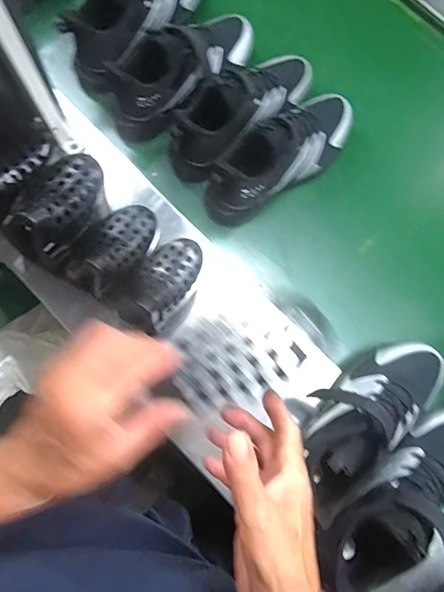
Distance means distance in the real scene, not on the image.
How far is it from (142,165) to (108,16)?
0.211 metres

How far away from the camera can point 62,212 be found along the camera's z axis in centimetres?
49.2

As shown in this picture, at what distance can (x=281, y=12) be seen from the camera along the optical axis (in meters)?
0.766

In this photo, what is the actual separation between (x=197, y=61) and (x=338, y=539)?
650 mm

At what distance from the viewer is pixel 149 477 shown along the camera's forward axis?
1.908 ft

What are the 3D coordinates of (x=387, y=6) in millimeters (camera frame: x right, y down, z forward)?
(284, -498, 739)

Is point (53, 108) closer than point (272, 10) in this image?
Yes

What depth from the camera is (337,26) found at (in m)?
0.747

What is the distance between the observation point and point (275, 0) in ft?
2.546

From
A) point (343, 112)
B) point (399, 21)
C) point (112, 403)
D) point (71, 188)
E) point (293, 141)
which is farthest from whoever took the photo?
point (399, 21)

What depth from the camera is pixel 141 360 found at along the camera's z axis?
311 mm

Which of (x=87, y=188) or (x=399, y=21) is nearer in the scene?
(x=87, y=188)

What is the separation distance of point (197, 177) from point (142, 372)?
42.0 centimetres

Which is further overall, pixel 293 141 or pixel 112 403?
pixel 293 141

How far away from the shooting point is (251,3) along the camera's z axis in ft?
2.513

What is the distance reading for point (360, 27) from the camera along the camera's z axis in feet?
2.428

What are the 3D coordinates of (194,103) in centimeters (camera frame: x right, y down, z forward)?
(-4.0, -27.5, 61.3)

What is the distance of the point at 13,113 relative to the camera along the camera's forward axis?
577 millimetres

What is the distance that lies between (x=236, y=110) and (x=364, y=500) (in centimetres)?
52.6

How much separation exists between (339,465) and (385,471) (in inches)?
2.66

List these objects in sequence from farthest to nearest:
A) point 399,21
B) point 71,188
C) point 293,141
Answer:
1. point 399,21
2. point 293,141
3. point 71,188

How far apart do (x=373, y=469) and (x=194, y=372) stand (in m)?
0.280

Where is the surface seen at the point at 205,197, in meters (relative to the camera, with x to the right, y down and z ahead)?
(-0.026, -0.151, 0.655)
